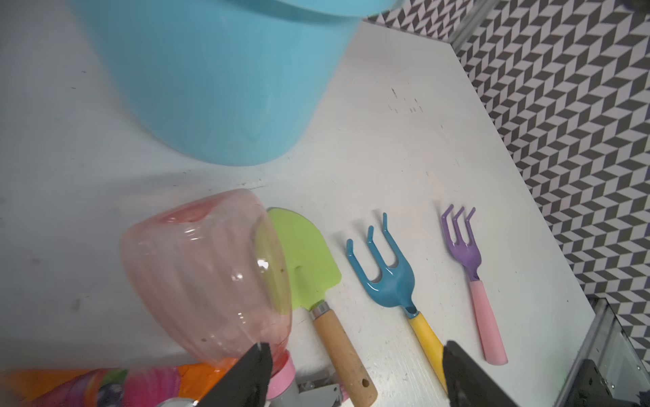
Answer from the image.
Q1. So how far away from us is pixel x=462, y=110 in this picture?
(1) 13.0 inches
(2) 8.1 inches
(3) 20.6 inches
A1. 3

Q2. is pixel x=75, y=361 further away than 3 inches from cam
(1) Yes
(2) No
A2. 1

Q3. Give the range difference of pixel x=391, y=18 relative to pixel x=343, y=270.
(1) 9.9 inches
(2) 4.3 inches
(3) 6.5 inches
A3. 1

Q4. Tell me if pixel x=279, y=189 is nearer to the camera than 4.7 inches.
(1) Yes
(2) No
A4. 2

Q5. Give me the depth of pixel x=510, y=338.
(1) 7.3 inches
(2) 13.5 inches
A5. 2

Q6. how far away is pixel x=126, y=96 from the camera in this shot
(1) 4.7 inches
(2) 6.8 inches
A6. 2

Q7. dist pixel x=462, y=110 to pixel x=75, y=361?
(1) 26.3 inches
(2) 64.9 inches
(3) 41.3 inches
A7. 1

